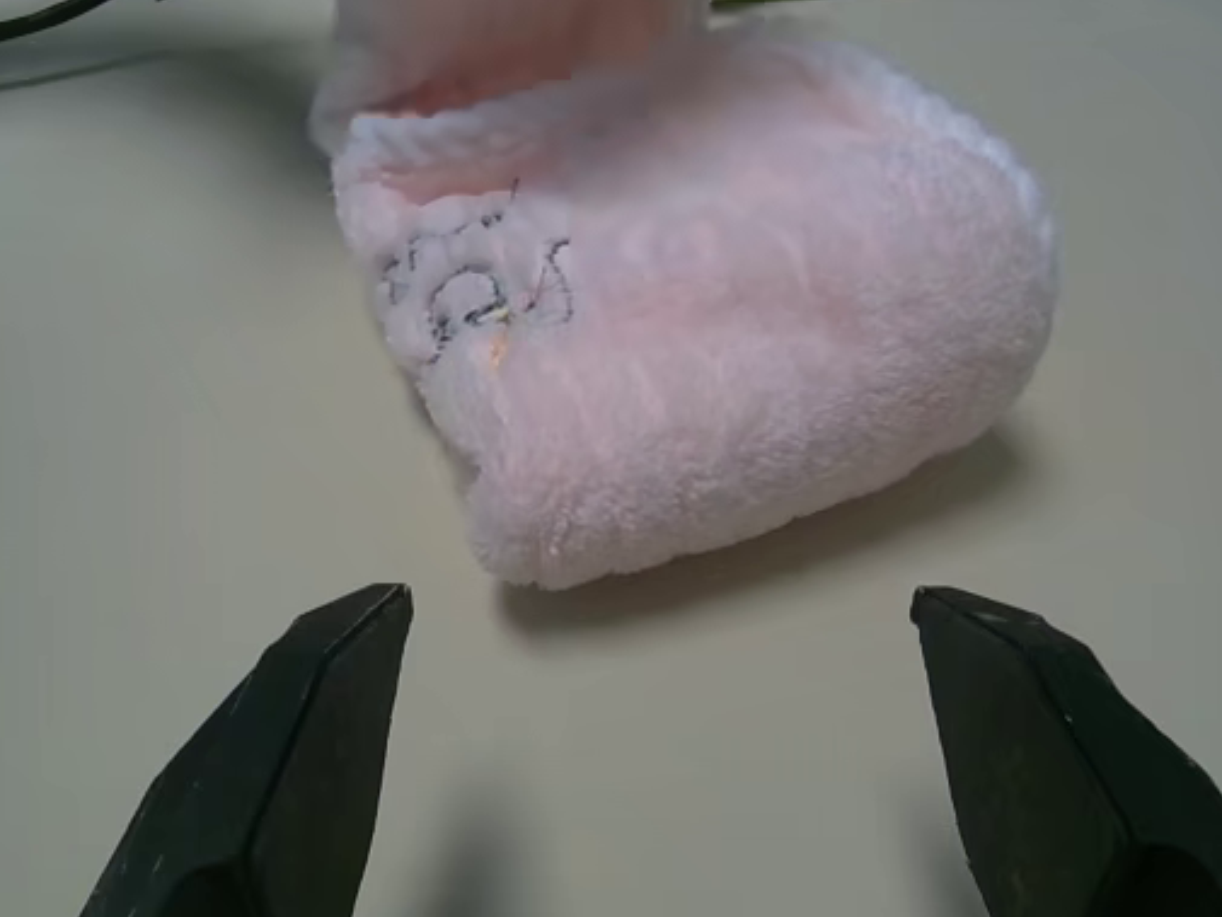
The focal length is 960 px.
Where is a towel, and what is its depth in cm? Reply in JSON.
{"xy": [739, 327], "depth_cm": 18.4}
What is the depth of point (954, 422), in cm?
19.4
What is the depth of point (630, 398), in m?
0.175
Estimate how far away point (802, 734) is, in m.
0.166
